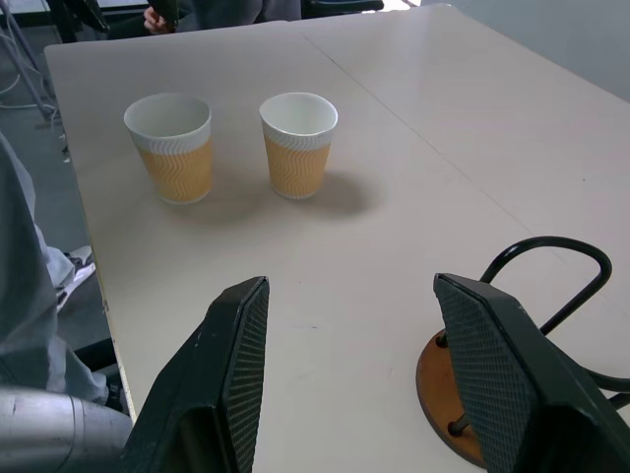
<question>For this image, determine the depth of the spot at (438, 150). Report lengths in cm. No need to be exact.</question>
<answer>48 cm</answer>
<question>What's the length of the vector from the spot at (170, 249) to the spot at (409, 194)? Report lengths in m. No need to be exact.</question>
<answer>0.25 m</answer>
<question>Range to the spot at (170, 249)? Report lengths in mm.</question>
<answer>341 mm</answer>
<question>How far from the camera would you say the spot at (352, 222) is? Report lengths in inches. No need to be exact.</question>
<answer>15 in</answer>
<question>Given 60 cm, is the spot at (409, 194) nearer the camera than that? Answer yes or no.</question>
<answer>Yes</answer>
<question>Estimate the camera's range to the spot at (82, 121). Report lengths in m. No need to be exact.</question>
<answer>0.45 m</answer>
